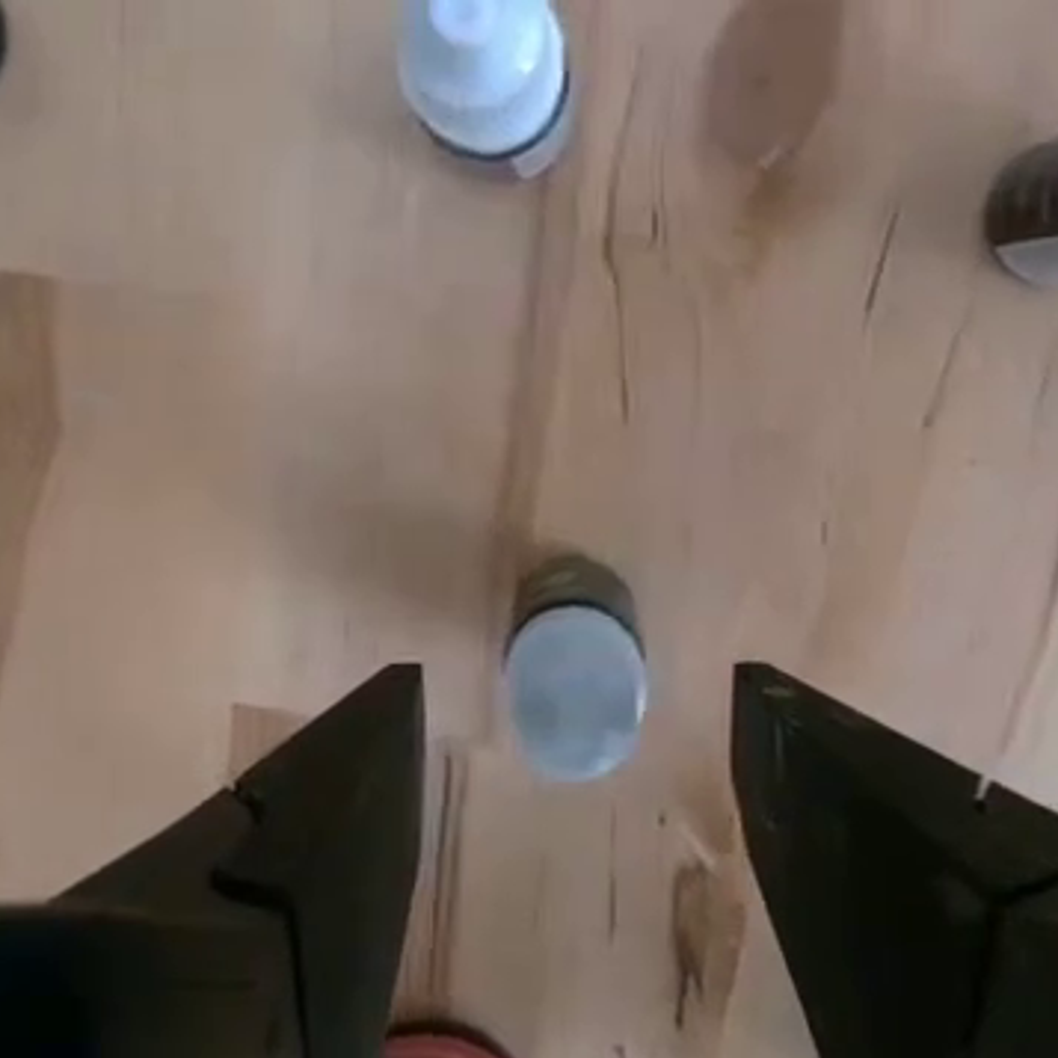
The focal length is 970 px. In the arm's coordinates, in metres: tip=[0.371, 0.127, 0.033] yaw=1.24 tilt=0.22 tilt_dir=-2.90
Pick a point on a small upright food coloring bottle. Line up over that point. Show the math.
Small upright food coloring bottle: pixel (573, 659)
Spot straight below the gripper: (589, 696)
Error right in the image ≈ -0.002 m
Error up in the image ≈ 0.003 m
Image right, in the arm's axes = (cos(yaw), sin(yaw)) = (cos(1.24), sin(1.24)) = (0.325, 0.946)
Image up, in the arm's axes = (-sin(yaw), cos(yaw)) = (-0.946, 0.325)
Move = error right × image right + error up × image up = -0.002 × (0.325, 0.946) + 0.003 × (-0.946, 0.325) = (-0.003, -0.001) m
Goal = tip + move = (0.371, 0.127) + (-0.003, -0.001) = (0.368, 0.126) m
Distance to move = √((-0.003)² + (-0.001)²) = 0.003 m
Lined up already (within 0.02 m)? 0.003 < 0.02, so yes
